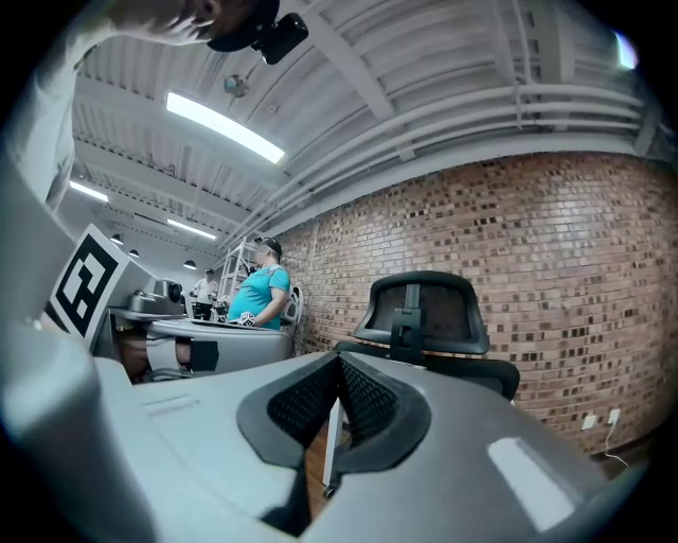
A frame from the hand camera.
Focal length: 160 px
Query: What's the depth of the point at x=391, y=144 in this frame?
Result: roughly 1.18 metres
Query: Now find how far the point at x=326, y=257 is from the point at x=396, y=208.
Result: roughly 0.92 metres
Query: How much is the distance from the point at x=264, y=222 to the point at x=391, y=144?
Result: roughly 2.58 metres
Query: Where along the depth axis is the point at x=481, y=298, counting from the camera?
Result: roughly 0.82 metres
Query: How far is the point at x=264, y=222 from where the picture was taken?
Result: roughly 2.86 metres
